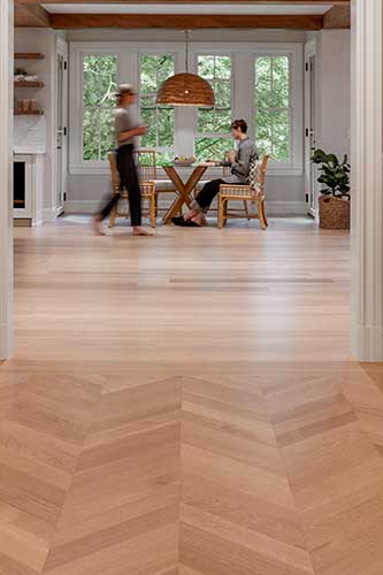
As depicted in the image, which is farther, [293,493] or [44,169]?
[44,169]

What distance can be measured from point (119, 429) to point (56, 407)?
1.30 feet

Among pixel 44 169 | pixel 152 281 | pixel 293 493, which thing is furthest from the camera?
pixel 44 169

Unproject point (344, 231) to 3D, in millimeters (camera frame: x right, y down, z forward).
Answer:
(1814, -679, 9855)

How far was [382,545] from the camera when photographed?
101 inches

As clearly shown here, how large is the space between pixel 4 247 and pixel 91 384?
902 mm

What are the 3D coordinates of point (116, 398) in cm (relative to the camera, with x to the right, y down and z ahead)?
(-34, 48, 386)

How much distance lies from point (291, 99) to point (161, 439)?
920 cm

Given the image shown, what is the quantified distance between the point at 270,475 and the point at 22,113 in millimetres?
8609

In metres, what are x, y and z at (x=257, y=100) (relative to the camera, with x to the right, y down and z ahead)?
(0.96, -2.72, 11.76)

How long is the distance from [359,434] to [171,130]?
8940 millimetres

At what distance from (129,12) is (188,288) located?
6.01 m

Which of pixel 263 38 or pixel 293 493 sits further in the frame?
pixel 263 38

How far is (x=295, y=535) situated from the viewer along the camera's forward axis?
262 centimetres

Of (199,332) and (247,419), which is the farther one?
(199,332)

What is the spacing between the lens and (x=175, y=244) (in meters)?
8.60

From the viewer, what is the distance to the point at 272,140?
1187 cm

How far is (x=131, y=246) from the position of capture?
328 inches

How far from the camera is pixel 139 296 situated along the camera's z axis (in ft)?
19.6

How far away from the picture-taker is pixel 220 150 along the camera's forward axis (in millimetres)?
11814

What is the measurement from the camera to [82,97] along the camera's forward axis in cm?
1169

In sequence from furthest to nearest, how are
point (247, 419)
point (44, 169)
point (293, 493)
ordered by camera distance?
point (44, 169), point (247, 419), point (293, 493)

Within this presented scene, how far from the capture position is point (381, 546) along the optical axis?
8.40 ft
